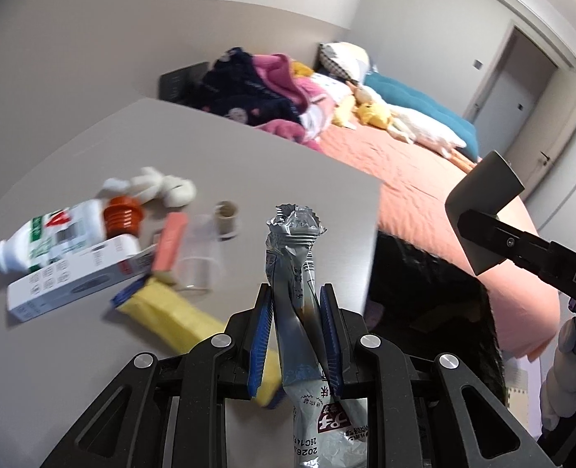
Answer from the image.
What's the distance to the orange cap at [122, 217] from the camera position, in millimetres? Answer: It's 195mm away.
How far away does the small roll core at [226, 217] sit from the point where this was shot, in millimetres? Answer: Somewhere near 246mm.
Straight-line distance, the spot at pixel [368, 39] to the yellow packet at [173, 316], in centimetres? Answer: Around 292.6cm, point to point.
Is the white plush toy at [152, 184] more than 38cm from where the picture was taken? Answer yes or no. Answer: no
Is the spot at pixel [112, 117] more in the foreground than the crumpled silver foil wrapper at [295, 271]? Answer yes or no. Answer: no
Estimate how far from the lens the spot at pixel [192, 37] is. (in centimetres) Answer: Maybe 42.7cm.
